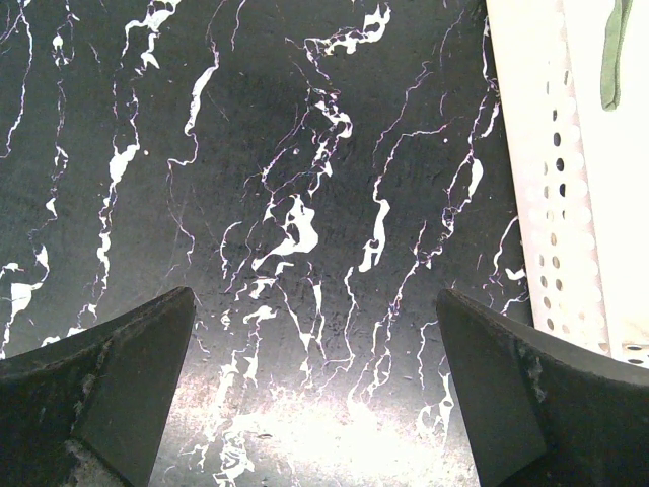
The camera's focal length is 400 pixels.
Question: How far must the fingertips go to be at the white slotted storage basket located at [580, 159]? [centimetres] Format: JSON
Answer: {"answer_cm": 16.3}

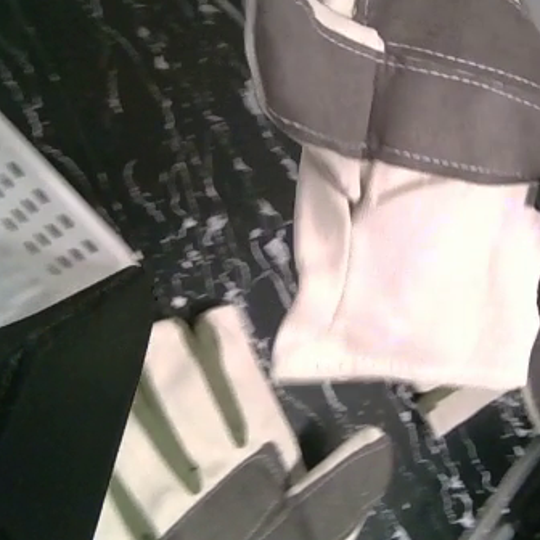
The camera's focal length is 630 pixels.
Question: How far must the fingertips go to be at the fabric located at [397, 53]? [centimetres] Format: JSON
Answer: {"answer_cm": 10.2}

